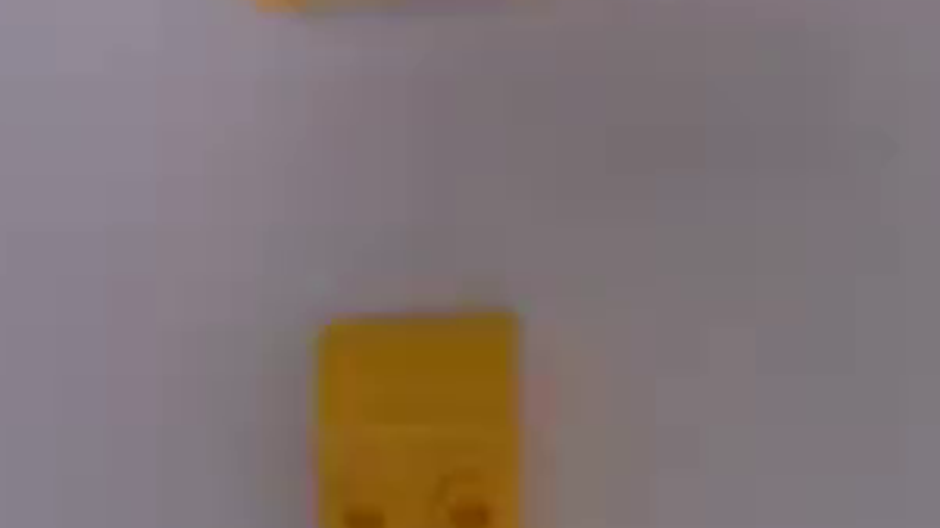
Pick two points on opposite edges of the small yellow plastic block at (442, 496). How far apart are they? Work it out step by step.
True span: about 2.8 cm
Edges: (318, 502), (520, 493)
Apparent span = sqrt((520 - 318)^2 + (502 - 493)^2) = 202 px
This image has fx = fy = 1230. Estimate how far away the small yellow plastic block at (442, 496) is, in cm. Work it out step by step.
Depth = focal length * true span / apparent span = 1230 * 2.8 / 202 = 17.0 cm
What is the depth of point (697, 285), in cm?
19.0
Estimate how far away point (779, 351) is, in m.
0.192
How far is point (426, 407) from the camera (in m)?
0.172
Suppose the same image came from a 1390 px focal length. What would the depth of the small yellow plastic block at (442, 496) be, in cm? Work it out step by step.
Depth = focal length * true span / apparent span = 1390 * 2.8 / 202 = 19.3 cm
